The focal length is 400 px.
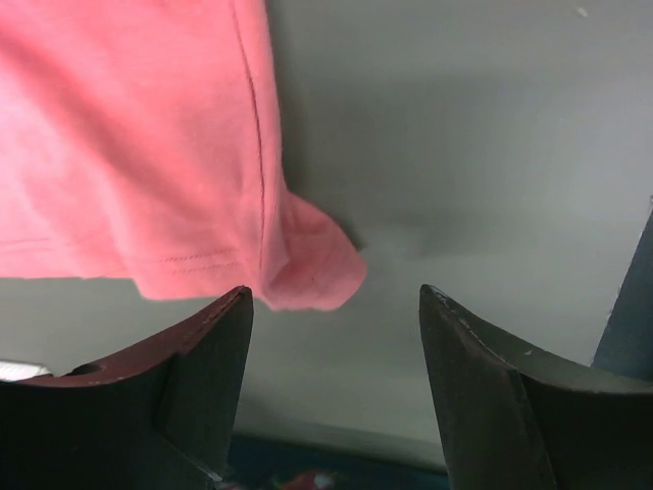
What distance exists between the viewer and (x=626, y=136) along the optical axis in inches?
4.64

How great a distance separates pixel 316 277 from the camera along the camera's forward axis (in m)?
0.167

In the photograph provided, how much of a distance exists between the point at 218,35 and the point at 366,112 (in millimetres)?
52

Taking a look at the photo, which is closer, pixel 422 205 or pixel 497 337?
pixel 497 337

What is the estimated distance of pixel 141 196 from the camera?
0.533ft

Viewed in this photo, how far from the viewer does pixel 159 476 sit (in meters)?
0.077

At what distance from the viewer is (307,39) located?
12.1cm

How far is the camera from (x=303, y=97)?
0.132 m

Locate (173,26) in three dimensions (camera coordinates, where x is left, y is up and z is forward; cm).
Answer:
(5.0, 6.9, 12.5)

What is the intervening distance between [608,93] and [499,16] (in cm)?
3.9

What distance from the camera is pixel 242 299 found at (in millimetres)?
134

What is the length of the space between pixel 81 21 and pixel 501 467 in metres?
0.170

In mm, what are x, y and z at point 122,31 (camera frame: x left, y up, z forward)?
(68, 69, 128)

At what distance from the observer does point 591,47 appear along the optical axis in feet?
0.350

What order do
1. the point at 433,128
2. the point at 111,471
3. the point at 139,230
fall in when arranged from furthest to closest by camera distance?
the point at 139,230
the point at 433,128
the point at 111,471

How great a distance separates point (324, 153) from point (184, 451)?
0.331 feet

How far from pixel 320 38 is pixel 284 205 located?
6.0 centimetres

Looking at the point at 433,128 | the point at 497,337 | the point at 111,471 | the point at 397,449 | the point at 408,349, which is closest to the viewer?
the point at 111,471

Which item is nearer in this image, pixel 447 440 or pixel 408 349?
pixel 447 440

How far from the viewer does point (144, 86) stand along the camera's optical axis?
0.459 feet

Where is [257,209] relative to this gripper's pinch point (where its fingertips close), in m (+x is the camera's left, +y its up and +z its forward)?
(0.030, 0.033, 0.006)

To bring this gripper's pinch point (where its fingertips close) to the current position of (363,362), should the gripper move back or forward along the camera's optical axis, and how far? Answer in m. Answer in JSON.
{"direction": "forward", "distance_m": 0.060}

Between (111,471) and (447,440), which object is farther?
(447,440)

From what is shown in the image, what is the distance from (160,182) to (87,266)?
7.2 cm

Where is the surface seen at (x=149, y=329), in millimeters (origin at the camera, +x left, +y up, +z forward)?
(108, -49, 234)

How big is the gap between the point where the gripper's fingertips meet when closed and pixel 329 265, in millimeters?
19

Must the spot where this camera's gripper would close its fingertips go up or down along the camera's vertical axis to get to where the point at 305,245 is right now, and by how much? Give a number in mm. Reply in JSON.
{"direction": "up", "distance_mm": 19}
